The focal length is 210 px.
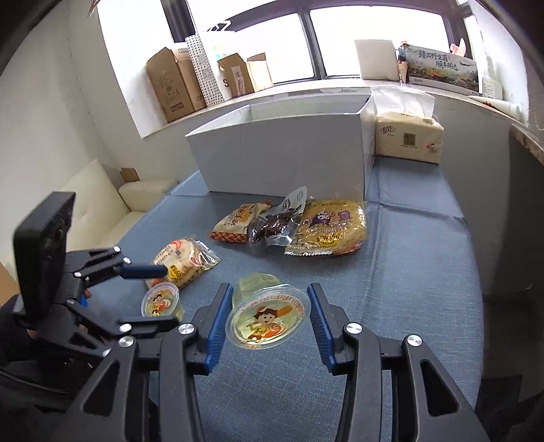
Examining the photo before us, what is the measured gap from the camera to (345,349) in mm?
70

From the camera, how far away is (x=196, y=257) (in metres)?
0.24

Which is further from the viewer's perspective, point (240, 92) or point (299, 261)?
point (240, 92)

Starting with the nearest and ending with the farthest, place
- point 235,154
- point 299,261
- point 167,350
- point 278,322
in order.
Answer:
point 167,350 < point 278,322 < point 299,261 < point 235,154

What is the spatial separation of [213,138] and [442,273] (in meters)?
0.35

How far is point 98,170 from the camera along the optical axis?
0.95 meters

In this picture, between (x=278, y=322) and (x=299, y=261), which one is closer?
(x=278, y=322)

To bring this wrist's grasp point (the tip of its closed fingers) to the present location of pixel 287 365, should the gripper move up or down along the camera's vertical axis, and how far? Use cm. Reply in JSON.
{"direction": "down", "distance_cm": 6.6}

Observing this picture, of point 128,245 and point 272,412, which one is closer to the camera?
point 272,412

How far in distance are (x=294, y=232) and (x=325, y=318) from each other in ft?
0.47

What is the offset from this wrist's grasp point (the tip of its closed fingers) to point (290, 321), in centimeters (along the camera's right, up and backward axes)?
(1.2, -1.2, 1.7)

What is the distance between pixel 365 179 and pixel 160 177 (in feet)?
3.39

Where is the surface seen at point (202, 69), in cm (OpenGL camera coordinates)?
(-29.8, 75.5, -69.0)

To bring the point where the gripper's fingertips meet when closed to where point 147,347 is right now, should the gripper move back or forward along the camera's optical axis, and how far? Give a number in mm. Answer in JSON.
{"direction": "back", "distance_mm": 63}

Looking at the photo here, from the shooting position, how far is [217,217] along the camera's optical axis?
31.5 cm

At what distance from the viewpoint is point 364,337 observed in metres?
0.07

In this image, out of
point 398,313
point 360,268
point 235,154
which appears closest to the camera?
point 398,313

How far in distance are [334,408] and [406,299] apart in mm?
110

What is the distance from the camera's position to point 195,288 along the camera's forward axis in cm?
22.3

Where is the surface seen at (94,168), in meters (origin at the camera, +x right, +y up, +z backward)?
(-1.090, 0.423, -0.921)

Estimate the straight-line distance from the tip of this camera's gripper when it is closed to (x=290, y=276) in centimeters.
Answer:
7.8

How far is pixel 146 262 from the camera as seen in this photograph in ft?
0.93

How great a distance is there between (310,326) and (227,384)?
8.5cm

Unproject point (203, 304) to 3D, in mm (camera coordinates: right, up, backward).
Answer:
(-68, -72, -205)

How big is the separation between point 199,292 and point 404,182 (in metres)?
0.32

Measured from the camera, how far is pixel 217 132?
27.8cm

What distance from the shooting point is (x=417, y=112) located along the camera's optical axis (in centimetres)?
26.4
